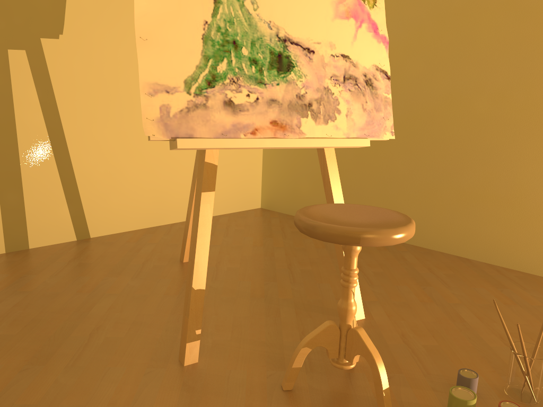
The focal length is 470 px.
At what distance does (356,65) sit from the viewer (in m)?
1.86

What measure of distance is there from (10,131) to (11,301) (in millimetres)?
997

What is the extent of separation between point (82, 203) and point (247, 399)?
6.31ft

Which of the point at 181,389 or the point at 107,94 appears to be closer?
the point at 181,389

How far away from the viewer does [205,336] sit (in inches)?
69.0

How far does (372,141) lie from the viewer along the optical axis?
3.20 metres

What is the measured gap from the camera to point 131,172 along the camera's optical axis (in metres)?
3.07

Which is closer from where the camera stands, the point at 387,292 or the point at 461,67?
the point at 387,292

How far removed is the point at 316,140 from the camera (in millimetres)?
1728

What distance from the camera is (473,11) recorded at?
8.70 feet

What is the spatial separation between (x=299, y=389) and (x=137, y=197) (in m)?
2.04

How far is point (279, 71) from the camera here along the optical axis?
1671 mm

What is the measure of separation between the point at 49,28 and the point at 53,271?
4.32 feet

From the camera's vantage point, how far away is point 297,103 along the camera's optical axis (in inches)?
67.2

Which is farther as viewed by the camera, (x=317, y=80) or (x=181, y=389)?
(x=317, y=80)

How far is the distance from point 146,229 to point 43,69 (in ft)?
3.84

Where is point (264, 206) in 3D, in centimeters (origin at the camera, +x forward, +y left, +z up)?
(398, 6, -2)

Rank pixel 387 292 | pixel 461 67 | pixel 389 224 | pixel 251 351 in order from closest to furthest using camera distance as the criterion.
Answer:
1. pixel 389 224
2. pixel 251 351
3. pixel 387 292
4. pixel 461 67

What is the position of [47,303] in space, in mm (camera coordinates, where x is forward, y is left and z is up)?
(1976, 941, -422)

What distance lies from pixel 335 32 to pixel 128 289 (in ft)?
4.70

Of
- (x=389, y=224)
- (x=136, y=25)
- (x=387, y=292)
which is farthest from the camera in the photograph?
(x=387, y=292)

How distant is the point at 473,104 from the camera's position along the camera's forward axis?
2709mm

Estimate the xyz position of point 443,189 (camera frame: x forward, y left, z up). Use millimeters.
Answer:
(2894, -1056, 86)
